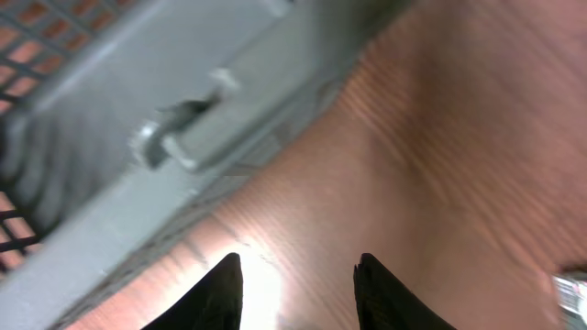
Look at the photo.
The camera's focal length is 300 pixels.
- Next target the grey basket @ (188,87): what gripper-frame move gets the fingertips there, in mm? Tell me briefly.
- Roughly 117 mm left, 5 mm up and 259 mm forward.
